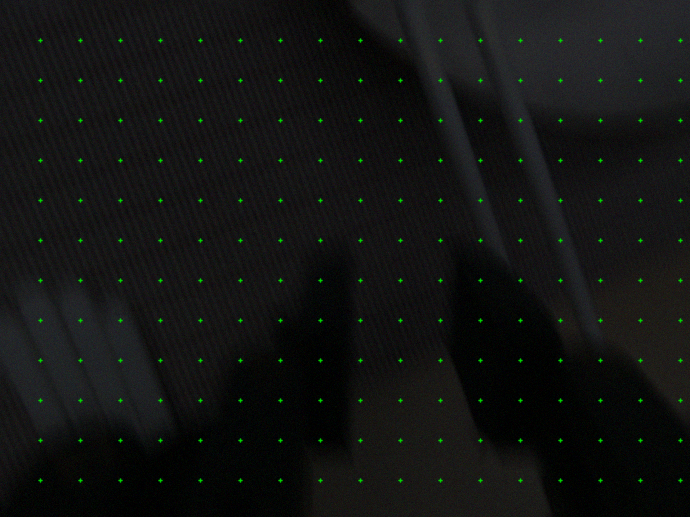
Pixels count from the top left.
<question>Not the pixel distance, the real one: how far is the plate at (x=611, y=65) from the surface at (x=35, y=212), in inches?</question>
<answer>6.6 inches</answer>
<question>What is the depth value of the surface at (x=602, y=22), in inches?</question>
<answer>5.5 inches</answer>
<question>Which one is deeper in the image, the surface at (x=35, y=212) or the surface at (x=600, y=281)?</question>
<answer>the surface at (x=600, y=281)</answer>
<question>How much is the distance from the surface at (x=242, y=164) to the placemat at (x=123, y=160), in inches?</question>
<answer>1.2 inches</answer>
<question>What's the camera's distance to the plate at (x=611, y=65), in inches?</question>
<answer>5.3 inches</answer>
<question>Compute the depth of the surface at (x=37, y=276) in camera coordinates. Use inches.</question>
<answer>4.9 inches</answer>
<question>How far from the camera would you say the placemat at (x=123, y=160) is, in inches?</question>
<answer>5.0 inches</answer>
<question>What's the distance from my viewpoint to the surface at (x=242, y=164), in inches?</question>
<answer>5.2 inches</answer>
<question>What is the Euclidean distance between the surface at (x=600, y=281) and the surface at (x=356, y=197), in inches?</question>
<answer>3.4 inches</answer>
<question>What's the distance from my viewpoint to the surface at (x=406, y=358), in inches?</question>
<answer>5.5 inches</answer>
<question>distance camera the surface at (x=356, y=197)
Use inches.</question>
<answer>5.4 inches</answer>
